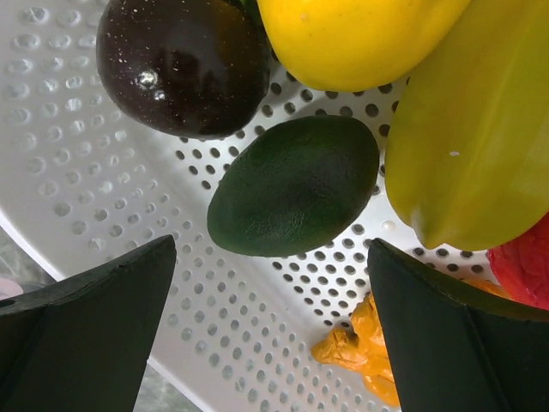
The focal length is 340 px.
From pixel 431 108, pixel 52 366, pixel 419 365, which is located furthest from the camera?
pixel 431 108

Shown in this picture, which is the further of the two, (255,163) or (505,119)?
(255,163)

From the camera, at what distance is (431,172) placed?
0.368 feet

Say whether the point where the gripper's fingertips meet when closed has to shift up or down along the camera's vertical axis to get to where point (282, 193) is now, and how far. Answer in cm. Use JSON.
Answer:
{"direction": "up", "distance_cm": 2.3}

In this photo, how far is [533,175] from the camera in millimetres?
104

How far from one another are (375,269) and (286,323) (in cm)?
12.6

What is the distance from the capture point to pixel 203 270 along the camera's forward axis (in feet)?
0.69

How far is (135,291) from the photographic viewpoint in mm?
111

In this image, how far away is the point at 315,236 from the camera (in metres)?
0.14

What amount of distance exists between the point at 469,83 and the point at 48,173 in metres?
0.18

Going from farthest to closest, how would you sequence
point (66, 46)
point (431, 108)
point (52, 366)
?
point (66, 46) → point (431, 108) → point (52, 366)

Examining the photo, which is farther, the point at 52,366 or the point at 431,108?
the point at 431,108

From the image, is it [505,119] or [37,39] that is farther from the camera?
[37,39]

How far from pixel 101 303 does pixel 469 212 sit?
0.12 m

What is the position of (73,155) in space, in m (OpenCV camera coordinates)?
(-0.105, -0.024, 0.168)

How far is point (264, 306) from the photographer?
0.774 feet

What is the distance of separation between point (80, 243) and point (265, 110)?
0.378ft

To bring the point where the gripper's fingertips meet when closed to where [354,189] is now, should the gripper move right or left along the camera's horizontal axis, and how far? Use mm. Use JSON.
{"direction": "right", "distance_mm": 34}

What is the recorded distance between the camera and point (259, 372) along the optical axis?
0.702ft

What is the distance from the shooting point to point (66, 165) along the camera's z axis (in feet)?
0.54

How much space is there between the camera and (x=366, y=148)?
135 millimetres

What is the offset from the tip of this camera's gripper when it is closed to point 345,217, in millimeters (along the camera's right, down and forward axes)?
(31, -13, -12)

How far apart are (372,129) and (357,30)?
0.246ft

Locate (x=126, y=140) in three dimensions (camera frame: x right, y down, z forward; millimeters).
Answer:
(-90, -37, 194)

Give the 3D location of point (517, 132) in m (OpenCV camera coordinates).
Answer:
(0.070, -0.021, 0.099)

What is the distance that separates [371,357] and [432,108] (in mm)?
171

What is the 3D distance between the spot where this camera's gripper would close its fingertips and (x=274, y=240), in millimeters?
9
